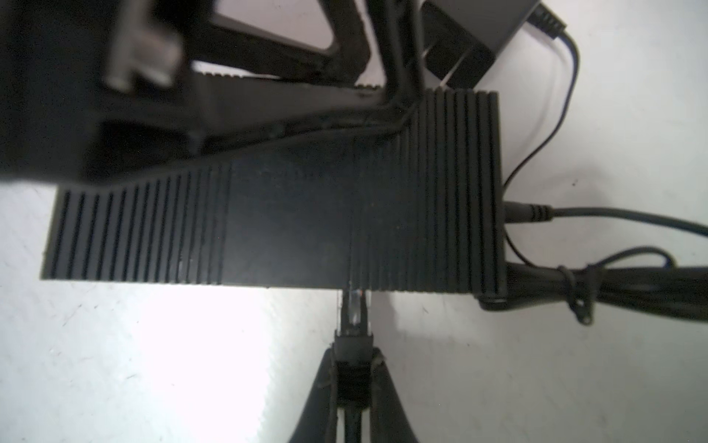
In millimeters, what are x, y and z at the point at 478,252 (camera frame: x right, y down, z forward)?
(37, 10, 73)

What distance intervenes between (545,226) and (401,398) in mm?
92

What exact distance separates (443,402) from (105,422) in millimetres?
127

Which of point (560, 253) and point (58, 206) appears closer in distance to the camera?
point (58, 206)

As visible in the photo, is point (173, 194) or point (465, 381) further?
point (465, 381)

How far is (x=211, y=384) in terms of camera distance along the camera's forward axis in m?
0.095

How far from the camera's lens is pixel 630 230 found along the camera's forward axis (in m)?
0.111

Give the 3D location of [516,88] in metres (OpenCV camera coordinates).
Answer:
(0.077, -0.057, 0.117)

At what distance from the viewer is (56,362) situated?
9.3 cm

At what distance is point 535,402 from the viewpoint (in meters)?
0.100

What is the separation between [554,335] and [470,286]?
0.063 meters

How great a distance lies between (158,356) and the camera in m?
0.095

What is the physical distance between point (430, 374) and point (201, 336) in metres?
0.091

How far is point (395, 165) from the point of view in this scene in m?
0.077

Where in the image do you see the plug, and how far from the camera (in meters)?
[352, 345], 0.082 meters

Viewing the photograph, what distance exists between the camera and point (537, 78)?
118 millimetres

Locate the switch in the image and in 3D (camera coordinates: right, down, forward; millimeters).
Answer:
[287,214], at (-20, -1, 75)

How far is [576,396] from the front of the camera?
0.101 metres

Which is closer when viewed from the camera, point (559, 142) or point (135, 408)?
point (135, 408)
